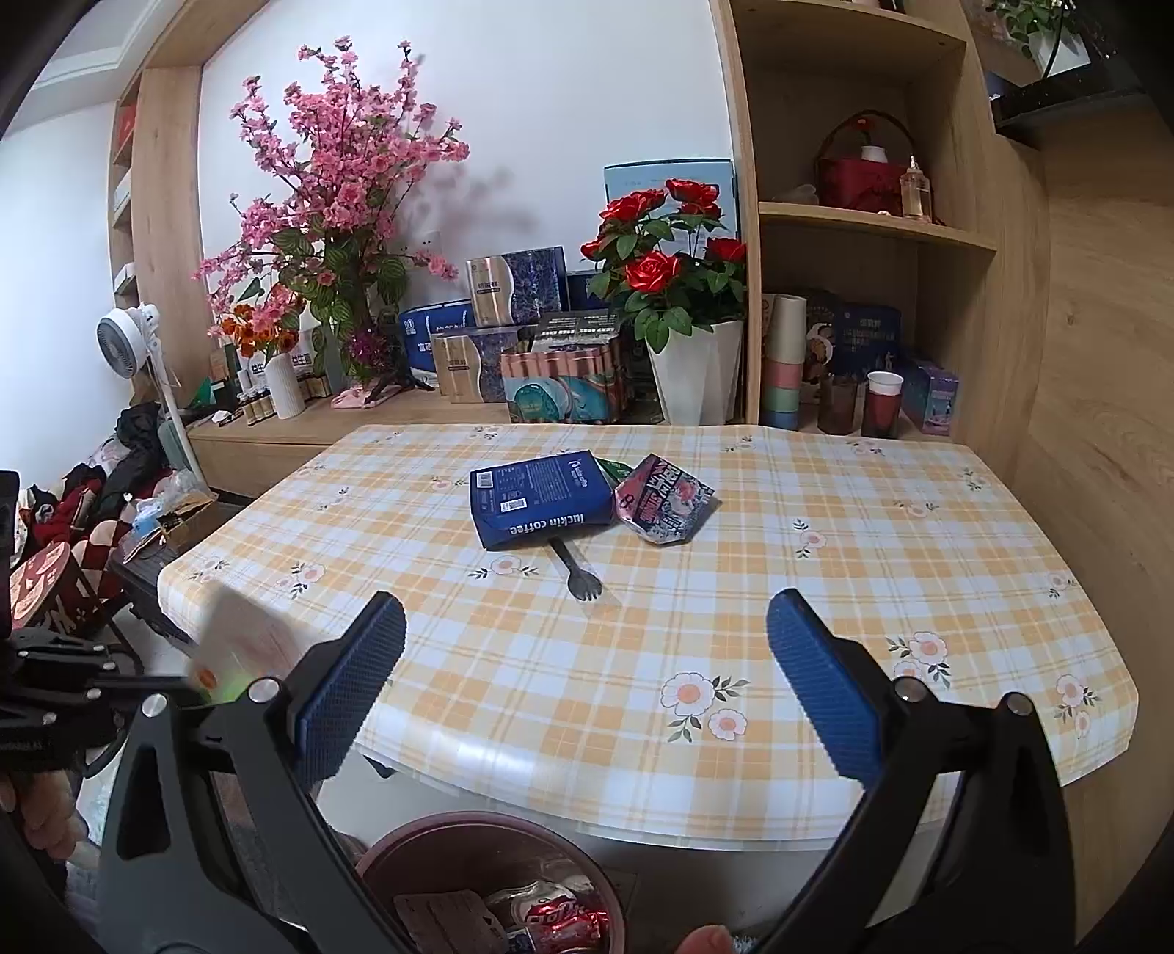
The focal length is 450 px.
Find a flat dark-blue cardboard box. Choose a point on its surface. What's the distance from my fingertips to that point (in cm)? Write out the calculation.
Where the fingertips would meet: at (592, 595), depth: about 12.9 cm
Flat dark-blue cardboard box: at (541, 497), depth: about 48.0 cm
Ahead = object depth - fingertip depth = 48.0 - 12.9 = 35.1 cm
Right of the fingertips: about -5.2 cm
Down from the fingertips: about -0.7 cm
Total distance = sqrt(ahead^2 + right^2 + down^2) = sqrt(35.1^2 + (-5.2)^2 + (-0.7)^2) = 35.5 cm
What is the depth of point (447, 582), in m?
0.428
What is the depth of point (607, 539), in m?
0.470
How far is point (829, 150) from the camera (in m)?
0.644
